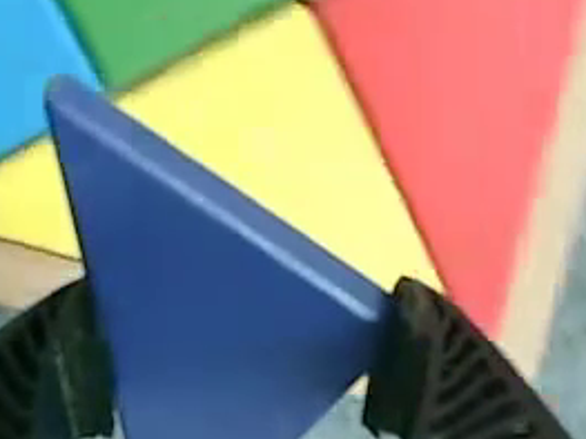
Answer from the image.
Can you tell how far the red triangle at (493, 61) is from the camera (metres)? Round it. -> ~0.17 m
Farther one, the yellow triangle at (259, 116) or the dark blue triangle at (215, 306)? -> the yellow triangle
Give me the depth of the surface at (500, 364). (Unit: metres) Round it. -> ~0.11 m
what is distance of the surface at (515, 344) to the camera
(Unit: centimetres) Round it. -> ~18 cm
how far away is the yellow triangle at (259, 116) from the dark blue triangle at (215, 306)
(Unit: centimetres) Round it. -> ~5 cm
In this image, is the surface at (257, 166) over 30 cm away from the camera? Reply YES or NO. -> NO
